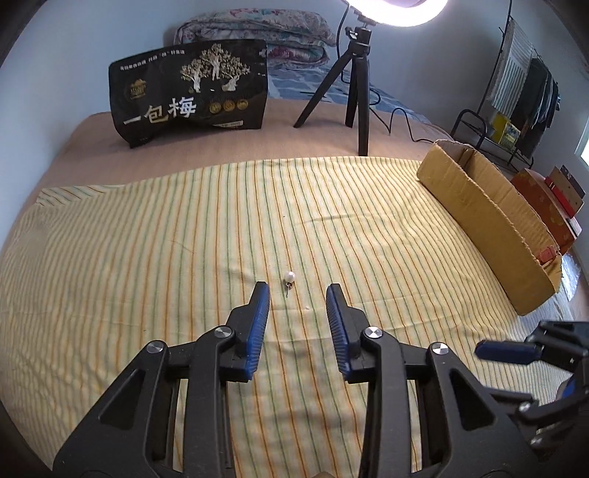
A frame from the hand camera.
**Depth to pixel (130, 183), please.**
About 20 cm.

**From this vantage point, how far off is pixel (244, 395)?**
About 11 cm.

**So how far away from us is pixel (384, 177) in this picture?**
About 27 cm.

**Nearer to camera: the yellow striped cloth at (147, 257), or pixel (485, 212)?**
The yellow striped cloth at (147, 257).

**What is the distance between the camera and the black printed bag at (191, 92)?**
About 24 cm.

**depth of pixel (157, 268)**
About 15 cm.

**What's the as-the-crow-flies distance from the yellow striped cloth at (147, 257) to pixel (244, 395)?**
About 12 cm.

